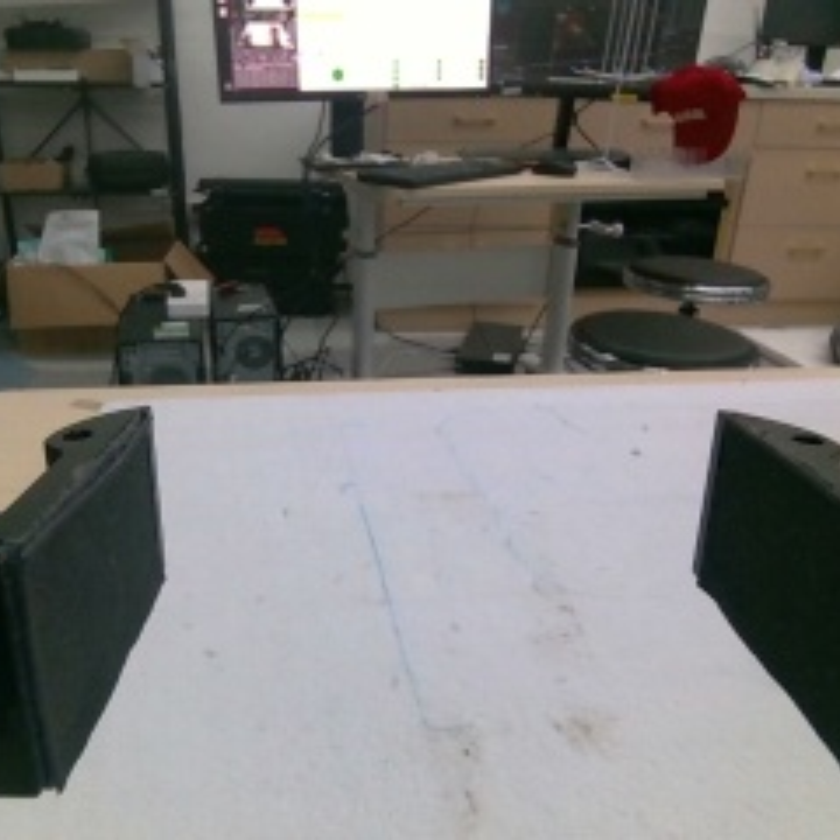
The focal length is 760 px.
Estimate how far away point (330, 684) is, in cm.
22.9
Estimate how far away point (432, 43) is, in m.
1.652
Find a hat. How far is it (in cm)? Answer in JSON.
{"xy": [698, 96], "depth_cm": 159.1}
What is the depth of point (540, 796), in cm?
19.3
